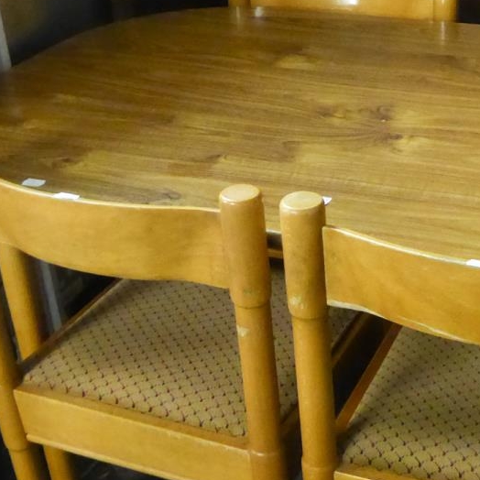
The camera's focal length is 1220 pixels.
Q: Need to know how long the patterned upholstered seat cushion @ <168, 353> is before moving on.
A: Roughly 0.40m
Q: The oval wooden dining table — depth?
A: Roughly 1.45m
